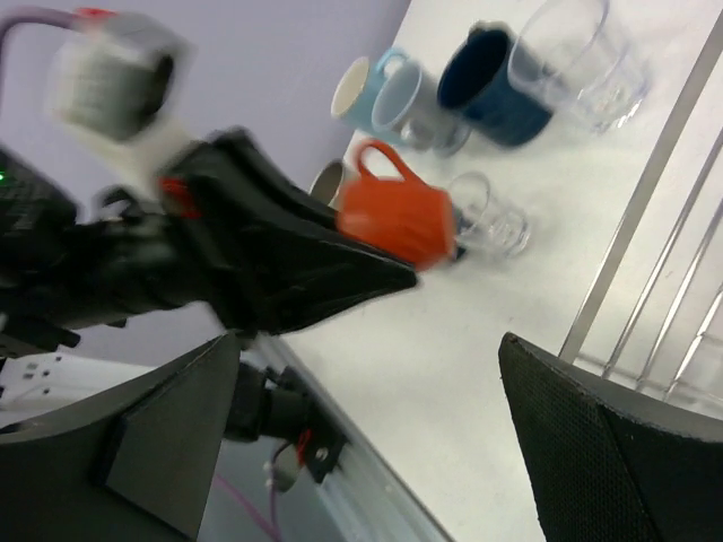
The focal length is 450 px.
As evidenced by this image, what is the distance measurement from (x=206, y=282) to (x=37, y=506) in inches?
6.24

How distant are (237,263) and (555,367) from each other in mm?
148

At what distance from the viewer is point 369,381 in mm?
528

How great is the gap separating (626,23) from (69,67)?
1.439 ft

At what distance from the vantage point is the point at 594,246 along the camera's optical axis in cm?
35.0

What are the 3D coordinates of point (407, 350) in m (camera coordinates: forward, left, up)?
(0.490, -0.040, -0.080)

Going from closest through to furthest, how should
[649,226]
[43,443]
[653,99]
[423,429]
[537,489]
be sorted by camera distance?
1. [43,443]
2. [537,489]
3. [649,226]
4. [653,99]
5. [423,429]

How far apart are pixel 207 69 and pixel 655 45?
24.11 inches

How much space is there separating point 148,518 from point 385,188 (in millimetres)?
182

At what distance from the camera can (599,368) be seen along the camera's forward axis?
1.040 feet

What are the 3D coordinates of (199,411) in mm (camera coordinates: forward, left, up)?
(112, 44, -34)

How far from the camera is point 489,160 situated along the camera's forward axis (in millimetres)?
481

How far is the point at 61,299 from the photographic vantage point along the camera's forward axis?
218 mm

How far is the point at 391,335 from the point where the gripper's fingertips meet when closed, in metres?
0.38

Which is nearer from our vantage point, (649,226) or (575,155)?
(649,226)

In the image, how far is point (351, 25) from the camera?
0.79 m

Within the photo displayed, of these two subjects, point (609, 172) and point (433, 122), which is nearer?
point (609, 172)

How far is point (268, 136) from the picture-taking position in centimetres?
76.9

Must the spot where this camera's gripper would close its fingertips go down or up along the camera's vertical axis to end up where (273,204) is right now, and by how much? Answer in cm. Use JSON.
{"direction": "up", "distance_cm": 5.3}

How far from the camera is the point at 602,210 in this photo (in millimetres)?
354

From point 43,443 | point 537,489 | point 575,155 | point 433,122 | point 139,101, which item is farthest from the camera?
point 433,122

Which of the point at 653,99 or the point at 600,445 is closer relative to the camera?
the point at 600,445

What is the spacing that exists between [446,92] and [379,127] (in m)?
0.10

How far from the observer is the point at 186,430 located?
10.5 centimetres

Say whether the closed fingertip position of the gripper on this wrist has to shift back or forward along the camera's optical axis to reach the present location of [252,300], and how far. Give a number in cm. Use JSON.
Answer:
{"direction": "forward", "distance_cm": 7.0}

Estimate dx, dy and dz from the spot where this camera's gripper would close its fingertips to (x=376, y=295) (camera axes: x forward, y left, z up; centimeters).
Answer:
(7.4, -0.4, 0.9)

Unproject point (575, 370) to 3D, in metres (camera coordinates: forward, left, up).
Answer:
(0.107, -0.049, -0.022)
